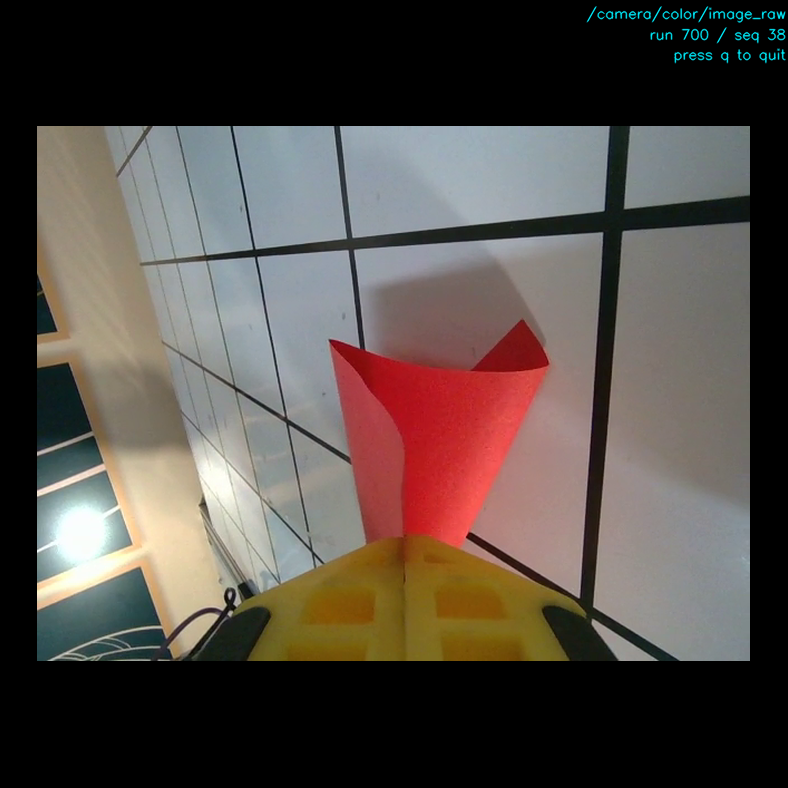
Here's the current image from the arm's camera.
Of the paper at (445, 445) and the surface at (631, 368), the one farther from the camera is the paper at (445, 445).
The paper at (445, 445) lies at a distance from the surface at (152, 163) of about 39 cm.
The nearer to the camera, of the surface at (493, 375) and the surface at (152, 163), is the surface at (493, 375).
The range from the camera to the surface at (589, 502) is 11 cm.
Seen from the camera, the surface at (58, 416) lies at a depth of 61 cm.
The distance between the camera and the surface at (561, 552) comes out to 12 cm.
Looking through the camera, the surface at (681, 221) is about 8 cm away.
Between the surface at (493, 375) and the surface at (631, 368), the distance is 3 cm.
